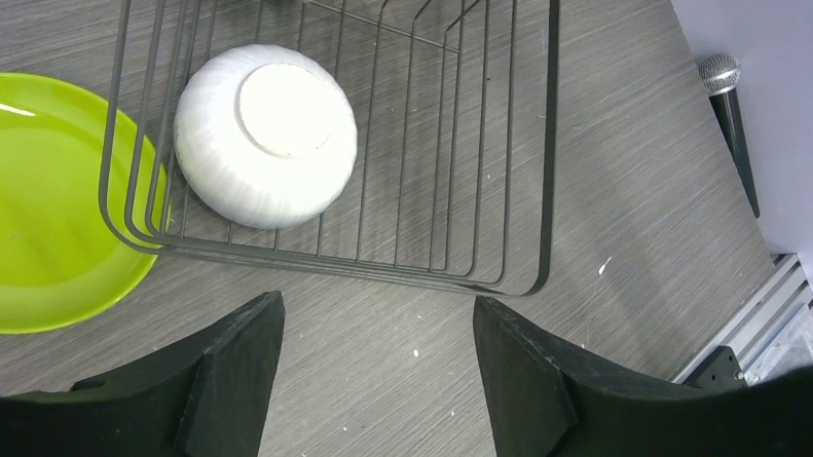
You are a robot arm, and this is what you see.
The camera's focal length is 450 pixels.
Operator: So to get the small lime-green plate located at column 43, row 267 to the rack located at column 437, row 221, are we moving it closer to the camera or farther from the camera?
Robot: farther
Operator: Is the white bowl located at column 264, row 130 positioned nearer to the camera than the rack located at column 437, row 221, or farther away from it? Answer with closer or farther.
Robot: closer
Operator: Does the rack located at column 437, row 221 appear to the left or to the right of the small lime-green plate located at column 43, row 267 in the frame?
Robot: right
